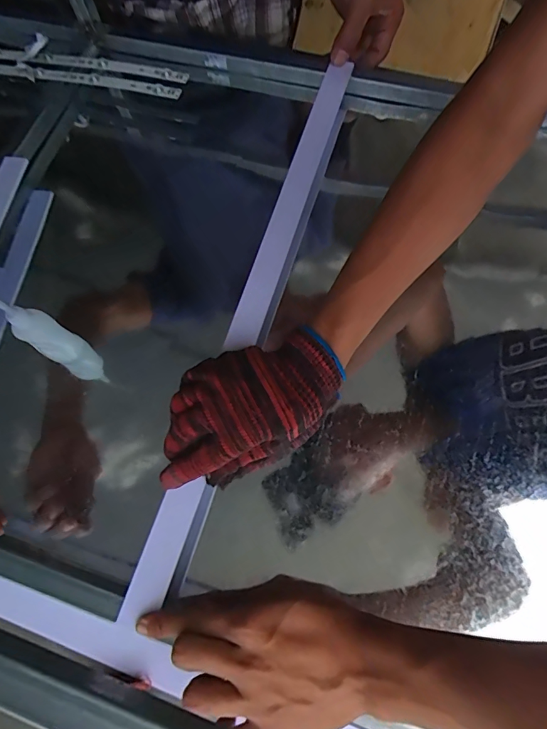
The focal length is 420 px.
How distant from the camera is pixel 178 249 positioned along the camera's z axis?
0.77 meters

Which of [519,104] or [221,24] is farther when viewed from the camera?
[221,24]

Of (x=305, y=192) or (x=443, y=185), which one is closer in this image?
(x=443, y=185)

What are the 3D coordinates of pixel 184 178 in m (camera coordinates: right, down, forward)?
(-0.132, -0.276, 0.628)

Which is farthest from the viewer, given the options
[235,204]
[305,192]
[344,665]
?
[235,204]

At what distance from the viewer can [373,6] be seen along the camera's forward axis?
457mm

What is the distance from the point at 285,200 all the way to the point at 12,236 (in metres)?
0.31

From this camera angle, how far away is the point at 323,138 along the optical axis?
17.85 inches

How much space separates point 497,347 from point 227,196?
0.48m

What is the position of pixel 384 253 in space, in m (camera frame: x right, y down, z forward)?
(0.088, -0.088, 0.333)

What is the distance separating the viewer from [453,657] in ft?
0.77

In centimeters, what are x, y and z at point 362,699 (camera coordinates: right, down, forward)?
(5.5, 20.6, 26.1)

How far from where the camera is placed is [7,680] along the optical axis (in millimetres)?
188

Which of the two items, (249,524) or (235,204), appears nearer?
(235,204)

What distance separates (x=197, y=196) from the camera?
0.67 metres

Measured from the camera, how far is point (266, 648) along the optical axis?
265mm

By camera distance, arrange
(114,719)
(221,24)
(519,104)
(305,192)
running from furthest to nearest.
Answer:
(221,24)
(305,192)
(519,104)
(114,719)

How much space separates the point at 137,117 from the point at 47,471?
1.558 ft

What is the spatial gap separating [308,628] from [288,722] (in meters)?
0.05

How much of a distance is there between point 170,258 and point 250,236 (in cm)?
15.9

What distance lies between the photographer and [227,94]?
22.25 inches

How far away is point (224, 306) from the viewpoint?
98.7 cm

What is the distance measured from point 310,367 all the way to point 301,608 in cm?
17.0
